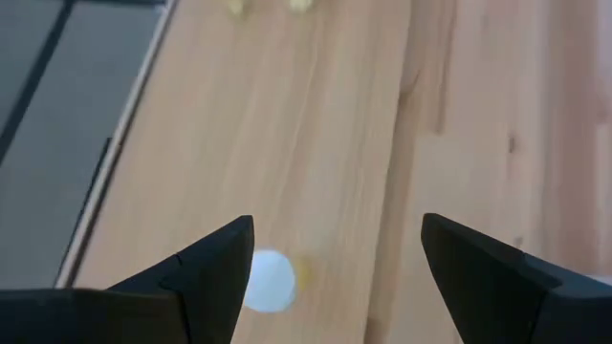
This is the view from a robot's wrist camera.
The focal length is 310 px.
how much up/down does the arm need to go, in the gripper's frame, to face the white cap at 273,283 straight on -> 3.3 centimetres down
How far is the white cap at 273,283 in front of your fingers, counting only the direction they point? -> 1.2 centimetres
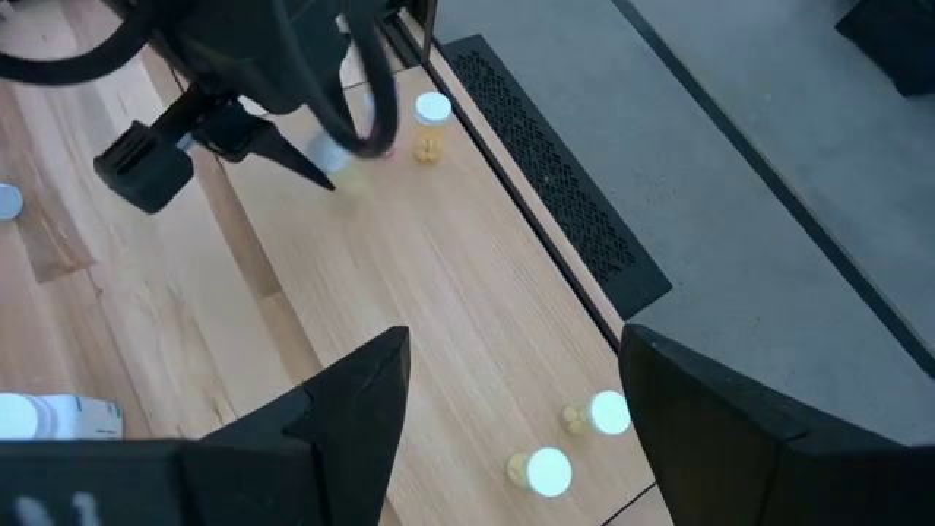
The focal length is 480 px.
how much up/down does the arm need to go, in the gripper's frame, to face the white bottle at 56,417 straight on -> 12.1 centimetres down
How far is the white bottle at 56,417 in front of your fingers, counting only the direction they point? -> 12.7 centimetres
